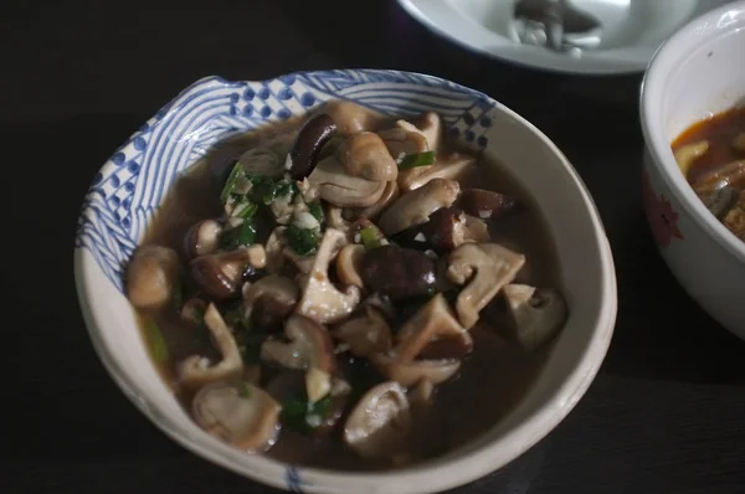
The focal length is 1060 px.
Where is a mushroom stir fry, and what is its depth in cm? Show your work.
Position in the image: (339, 288)
Endpoints: (153, 355), (525, 206)
Size in the image = √((525 - 153)² + (355 - 206)²) = 401 px
Actual size ≈ 14.2 cm
Depth = focal length · actual size / size in the image = 1060 · 14.2 / 401 = 37.5 cm
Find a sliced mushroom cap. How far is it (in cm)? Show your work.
Position in the image: (323, 287)
Endpoints: (324, 323), (329, 229)
Size in the image = √((329 - 324)² + (323 - 229)²) = 94 px
Actual size ≈ 3.3 cm
Depth = focal length · actual size / size in the image = 1060 · 3.3 / 94 = 37.2 cm
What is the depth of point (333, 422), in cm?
35.2
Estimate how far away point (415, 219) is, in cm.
39.6
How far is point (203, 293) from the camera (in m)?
0.381
